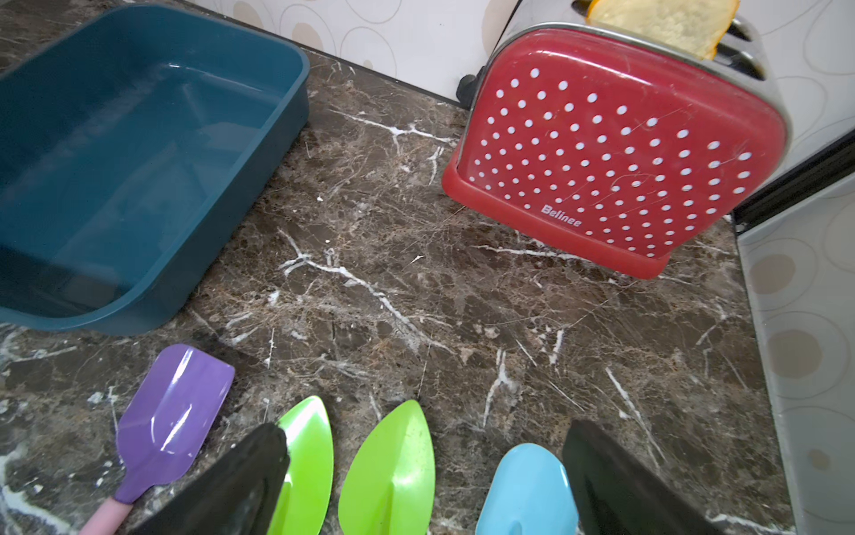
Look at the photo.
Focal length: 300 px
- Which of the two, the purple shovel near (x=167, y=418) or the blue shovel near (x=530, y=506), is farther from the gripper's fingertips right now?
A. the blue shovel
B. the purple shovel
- B
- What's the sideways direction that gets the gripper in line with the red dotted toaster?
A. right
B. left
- A
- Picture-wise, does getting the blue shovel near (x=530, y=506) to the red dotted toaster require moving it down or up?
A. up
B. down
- A
